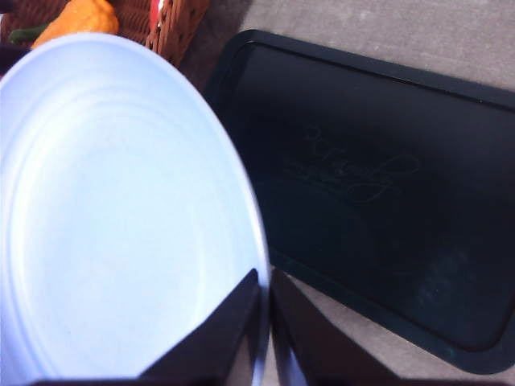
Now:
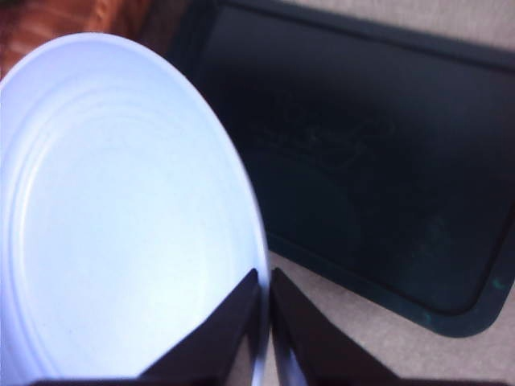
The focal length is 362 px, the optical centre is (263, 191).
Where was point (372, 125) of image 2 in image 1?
[397, 162]
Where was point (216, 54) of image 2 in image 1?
[249, 90]
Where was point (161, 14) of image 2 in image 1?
[199, 52]
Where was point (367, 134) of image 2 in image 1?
[392, 170]
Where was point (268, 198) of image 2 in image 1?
[294, 227]
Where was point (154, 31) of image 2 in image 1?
[191, 68]
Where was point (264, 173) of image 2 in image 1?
[291, 203]
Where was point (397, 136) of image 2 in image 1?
[422, 173]
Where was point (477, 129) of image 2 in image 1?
[501, 169]
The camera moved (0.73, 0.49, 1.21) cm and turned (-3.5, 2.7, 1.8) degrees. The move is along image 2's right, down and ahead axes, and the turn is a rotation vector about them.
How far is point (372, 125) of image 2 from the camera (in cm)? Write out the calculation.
Match in image 1: (397, 162)
Lens distortion: small
Corrected for the turn = (397, 162) rotated by (3.5, -2.7, -1.8) degrees = (377, 136)
Shift in y = 136 - 125 = 11 px
Pixels from centre = 136 - 191 = -55 px
Depth = (focal length * move down - pixels from centre * move ahead) / shift = (362 * 0.49 - (-55) * 1.21) / 11 = (177.38 - (-66.55)) / 11 = 243.93 / 11 = 22.2 cm
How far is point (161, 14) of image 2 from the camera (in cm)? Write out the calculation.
Match in image 1: (199, 52)
Lens distortion: small
Corrected for the turn = (199, 52) rotated by (3.5, -2.7, -1.8) degrees = (174, 27)
Shift in x = 174 - 161 = 13 px
Pixels from centre = 174 - 263 = -89 px
Depth = (focal length * move right - pixels from centre * move ahead) / shift = (362 * 0.73 - (-89) * 1.21) / 13 = (264.26 - (-107.69)) / 13 = 371.95 / 13 = 28.6 cm
